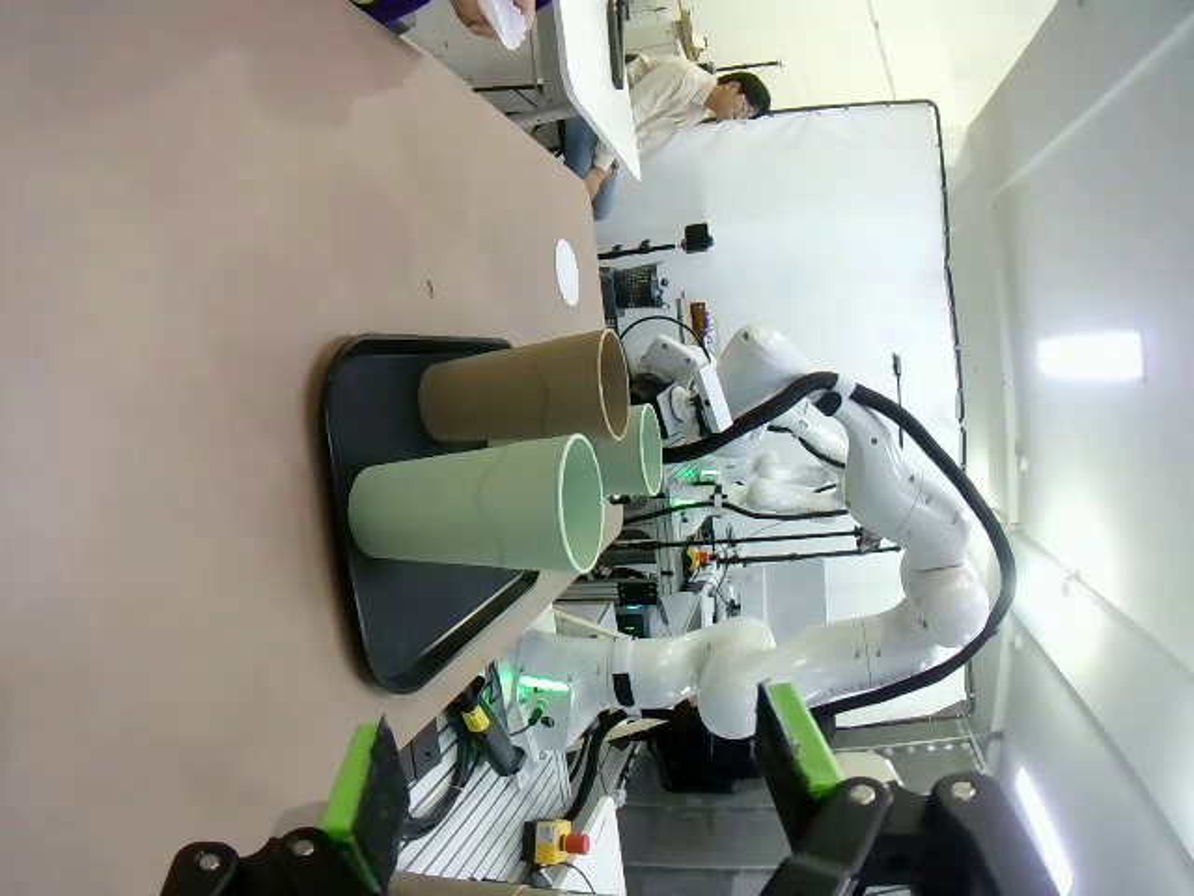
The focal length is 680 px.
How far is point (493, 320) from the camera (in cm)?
72.3
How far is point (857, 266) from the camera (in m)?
3.253
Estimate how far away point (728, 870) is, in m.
2.695
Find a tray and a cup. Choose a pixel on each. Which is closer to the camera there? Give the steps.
Tray: at (416, 615), depth ~ 52.3 cm
Cup: at (519, 504), depth ~ 38.4 cm
Depths: 38.4 < 52.3
Closer: cup
